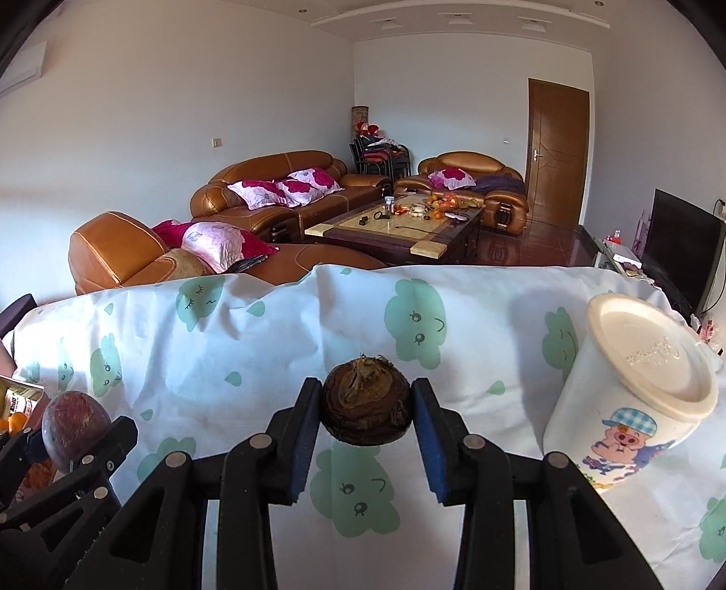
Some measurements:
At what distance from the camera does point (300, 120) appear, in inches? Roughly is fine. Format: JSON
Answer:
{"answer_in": 121}
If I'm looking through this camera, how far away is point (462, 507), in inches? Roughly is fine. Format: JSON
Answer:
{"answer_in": 5}
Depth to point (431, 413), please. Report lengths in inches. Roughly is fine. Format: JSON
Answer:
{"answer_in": 3}
